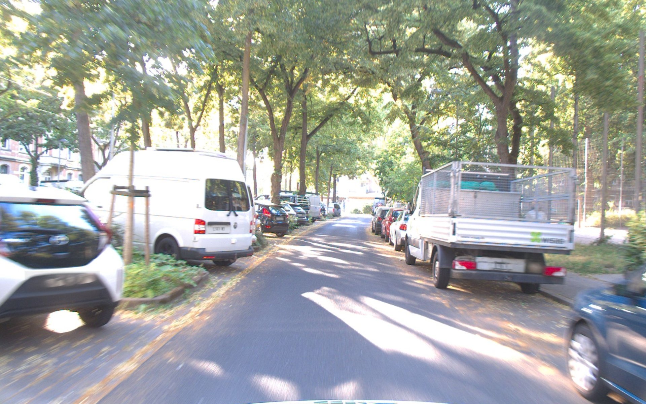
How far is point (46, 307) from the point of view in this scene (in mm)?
5303

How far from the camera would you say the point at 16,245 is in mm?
5195

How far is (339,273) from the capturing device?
12.1 metres

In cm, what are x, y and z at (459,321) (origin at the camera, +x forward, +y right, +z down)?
(737, 178, 158)

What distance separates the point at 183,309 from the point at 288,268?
17.4ft

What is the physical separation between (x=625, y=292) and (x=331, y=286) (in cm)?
650

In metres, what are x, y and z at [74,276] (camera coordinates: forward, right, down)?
(5.54, -2.58, 0.76)

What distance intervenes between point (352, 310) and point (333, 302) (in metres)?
0.77

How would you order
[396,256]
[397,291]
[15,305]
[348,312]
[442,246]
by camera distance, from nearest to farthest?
[15,305]
[348,312]
[397,291]
[442,246]
[396,256]

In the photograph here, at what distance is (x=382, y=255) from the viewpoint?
16.9 metres

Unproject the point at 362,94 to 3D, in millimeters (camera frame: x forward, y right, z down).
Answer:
(33514, 2112, -6148)

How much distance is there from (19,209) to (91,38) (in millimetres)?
3455

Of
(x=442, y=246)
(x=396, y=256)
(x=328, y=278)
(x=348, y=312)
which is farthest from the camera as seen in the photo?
(x=396, y=256)

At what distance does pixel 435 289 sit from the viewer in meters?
10.3

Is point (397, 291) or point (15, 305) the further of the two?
point (397, 291)

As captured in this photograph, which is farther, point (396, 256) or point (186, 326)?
point (396, 256)

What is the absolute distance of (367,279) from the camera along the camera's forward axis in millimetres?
11125

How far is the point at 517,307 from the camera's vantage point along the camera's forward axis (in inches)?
349

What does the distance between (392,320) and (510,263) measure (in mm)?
3206

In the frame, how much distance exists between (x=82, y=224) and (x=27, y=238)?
1.92 feet

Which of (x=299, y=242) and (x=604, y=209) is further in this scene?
(x=299, y=242)

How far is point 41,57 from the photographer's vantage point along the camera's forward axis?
9130 mm

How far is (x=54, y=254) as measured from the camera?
17.7ft
